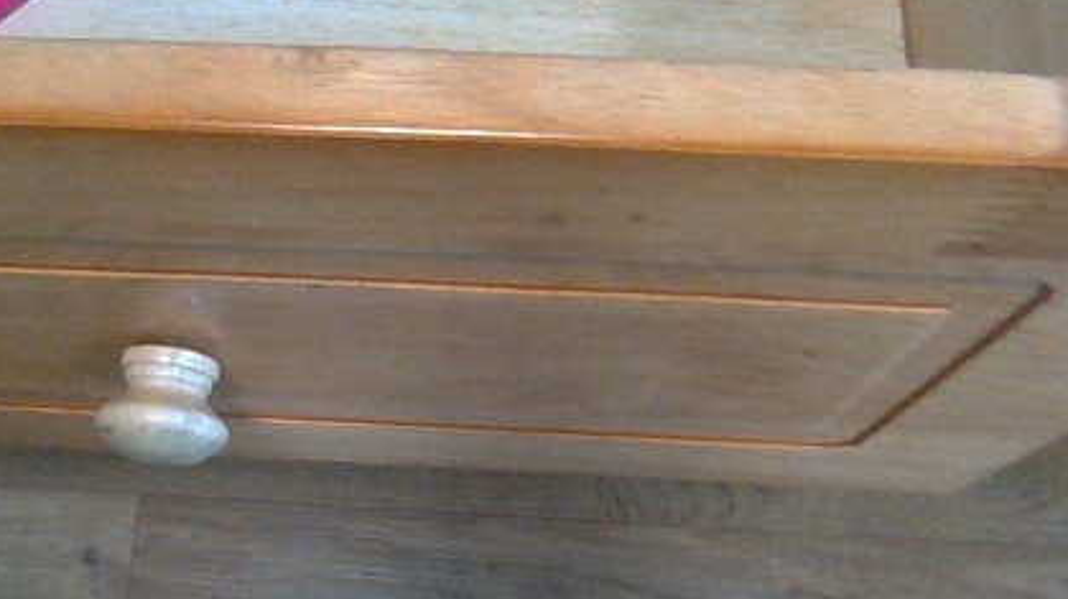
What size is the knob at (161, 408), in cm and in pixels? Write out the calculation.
Actual size: about 2.2 cm
Edge pixels: (161, 345), (161, 465)
Size in pixels = 465 - 345 = 120 px
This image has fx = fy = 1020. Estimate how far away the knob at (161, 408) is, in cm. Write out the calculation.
Depth = focal length * actual size / size in pixels = 1020 * 2.2 / 120 = 18.7 cm
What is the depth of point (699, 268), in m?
0.152
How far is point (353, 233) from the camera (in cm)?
14.9
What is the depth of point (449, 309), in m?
0.169
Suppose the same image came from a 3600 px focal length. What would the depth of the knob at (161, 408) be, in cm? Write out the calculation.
Depth = focal length * actual size / size in pixels = 3600 * 2.2 / 120 = 66.0 cm
